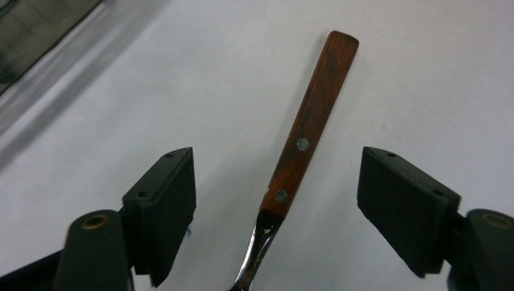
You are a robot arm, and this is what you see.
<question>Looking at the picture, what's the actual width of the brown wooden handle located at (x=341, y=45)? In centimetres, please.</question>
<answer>1.4 centimetres</answer>
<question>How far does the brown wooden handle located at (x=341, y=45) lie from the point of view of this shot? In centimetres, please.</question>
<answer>13.3 centimetres from the camera.</answer>
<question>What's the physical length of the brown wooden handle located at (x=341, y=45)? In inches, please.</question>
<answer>About 3.8 inches.</answer>
